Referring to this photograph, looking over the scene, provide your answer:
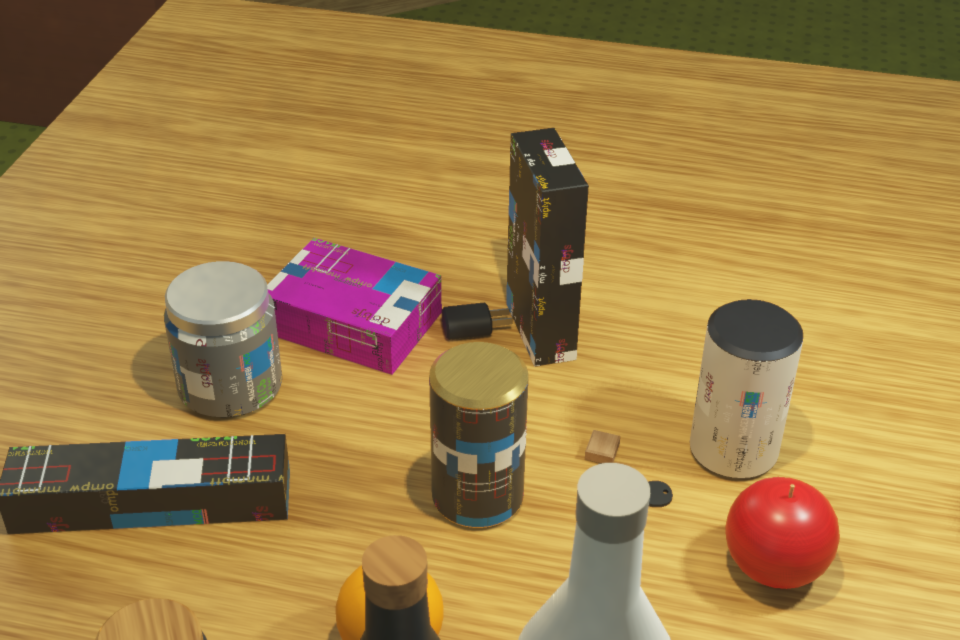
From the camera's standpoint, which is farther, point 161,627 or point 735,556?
point 735,556

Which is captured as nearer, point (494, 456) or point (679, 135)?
point (494, 456)

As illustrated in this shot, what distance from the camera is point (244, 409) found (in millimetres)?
1001

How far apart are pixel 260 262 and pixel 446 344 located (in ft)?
0.658

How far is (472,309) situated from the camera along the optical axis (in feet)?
3.553

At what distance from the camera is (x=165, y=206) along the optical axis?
1.230 metres

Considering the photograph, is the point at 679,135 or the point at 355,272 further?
the point at 679,135

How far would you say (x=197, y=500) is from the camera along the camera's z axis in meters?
0.908

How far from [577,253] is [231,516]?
0.320 m

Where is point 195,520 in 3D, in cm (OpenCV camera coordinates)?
(-20.0, 14.1, 92.1)

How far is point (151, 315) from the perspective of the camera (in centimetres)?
110.5

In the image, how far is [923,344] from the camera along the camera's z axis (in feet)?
3.552

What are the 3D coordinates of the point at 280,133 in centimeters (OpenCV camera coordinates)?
(-20.3, -18.9, 133.3)

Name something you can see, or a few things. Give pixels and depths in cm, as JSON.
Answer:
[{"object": "box", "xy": [145, 483], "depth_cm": 90.0}]

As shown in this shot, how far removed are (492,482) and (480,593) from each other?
0.074 metres

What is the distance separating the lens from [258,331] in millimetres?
969

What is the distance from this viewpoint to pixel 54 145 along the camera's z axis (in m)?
1.312

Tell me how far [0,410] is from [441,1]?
2.441 meters
